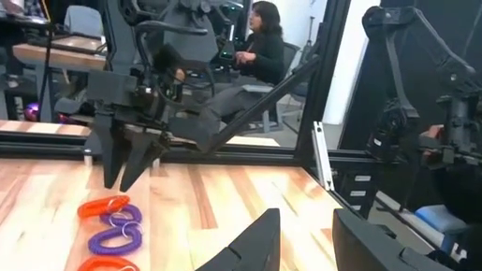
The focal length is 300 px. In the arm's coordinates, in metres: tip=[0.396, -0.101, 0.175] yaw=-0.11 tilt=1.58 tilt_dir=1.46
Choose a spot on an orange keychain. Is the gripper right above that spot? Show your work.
Orange keychain: pixel (109, 205)
Going straight down, the gripper lands: below the picture
Offset right in the picture ~ -0.221 m
Offset up in the picture ~ 0.267 m
Picture right, in the arm's axes = (cos(yaw), sin(yaw)) = (cos(-0.11), sin(-0.11)) = (0.994, -0.110)
Picture up, in the arm's axes = (-sin(yaw), cos(yaw)) = (0.110, 0.994)
Move = offset right * picture right + offset up * picture up = -0.221 * (0.994, -0.110) + 0.267 * (0.110, 0.994) = (-0.190, 0.290) m
Target = tip + move = (0.396, -0.101) + (-0.190, 0.290) = (0.206, 0.189) m
Length of the move = sqrt((-0.190)**2 + 0.290**2) = 0.347 m
Lined up (within 0.02 m)? 0.347 >= 0.02, so no
